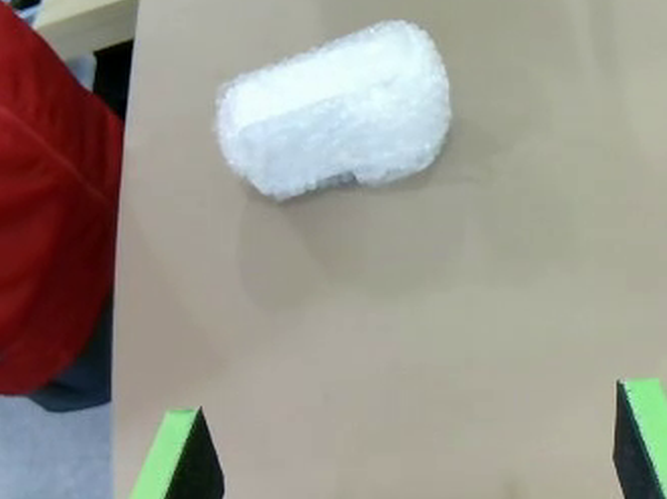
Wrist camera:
How far off is point 300,229 from whoever took this picture? Answer in mm. Tell me briefly.

Looks like 528 millimetres.

How far off is point 376,330 from whoever took this picture? Answer in mm. Tell me briefly.

Looks like 489 millimetres.

How far off is point 102,19 from whoever took this picture? Answer in mm. Tell me briefly.

Looks like 1612 millimetres.

How far off is point 180,35 from whoever took this picture? Answer in mm. Tell me briefly.

Looks like 618 millimetres.

